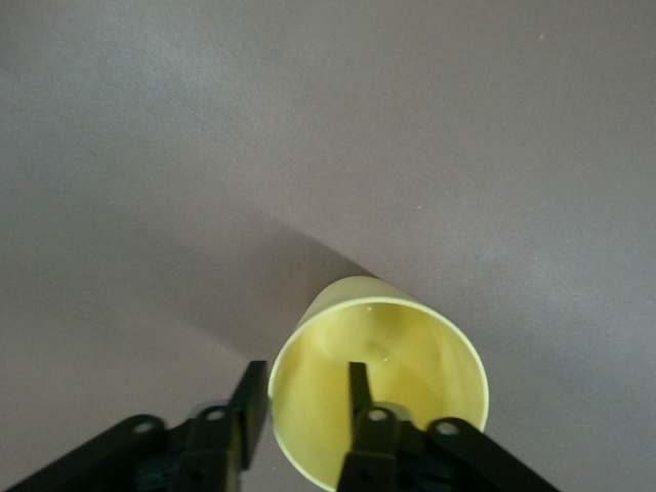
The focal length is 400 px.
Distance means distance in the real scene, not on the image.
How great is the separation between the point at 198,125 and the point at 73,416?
175 millimetres

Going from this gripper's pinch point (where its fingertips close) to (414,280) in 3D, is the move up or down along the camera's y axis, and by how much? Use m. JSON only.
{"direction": "up", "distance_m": 0.046}

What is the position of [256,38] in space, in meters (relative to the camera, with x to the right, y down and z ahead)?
(-0.036, -0.104, 0.193)

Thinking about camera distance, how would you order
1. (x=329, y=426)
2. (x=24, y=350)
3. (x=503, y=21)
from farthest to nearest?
(x=24, y=350) > (x=503, y=21) > (x=329, y=426)

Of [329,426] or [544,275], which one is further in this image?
[544,275]

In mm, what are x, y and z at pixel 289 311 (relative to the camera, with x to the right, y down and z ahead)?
(-22, 32, 213)

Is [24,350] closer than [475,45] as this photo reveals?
No

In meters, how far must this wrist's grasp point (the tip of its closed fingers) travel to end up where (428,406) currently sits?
0.05

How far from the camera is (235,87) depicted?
0.20m

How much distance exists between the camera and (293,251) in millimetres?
208

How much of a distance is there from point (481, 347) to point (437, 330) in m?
0.06

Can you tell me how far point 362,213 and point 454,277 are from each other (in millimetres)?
60

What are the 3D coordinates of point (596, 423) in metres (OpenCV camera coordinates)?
(0.150, 0.098, 0.223)

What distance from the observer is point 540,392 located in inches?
8.68

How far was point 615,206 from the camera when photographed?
20.6 centimetres

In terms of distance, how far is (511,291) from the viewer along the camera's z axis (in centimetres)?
21.2

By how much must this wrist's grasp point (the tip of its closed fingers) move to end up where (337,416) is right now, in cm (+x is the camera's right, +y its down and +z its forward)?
(1.3, 1.0, 0.8)

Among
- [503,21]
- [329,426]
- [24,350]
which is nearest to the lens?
[329,426]

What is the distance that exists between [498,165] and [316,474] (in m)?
0.17

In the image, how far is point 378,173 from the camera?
0.666 feet

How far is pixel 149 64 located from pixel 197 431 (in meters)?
0.17

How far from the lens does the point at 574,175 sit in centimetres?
20.3

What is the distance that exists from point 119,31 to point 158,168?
68mm

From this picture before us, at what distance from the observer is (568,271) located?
0.691ft

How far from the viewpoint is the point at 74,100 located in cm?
19.6

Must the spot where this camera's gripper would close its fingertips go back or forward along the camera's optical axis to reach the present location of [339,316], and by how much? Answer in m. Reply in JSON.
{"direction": "forward", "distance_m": 0.048}

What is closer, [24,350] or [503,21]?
[503,21]
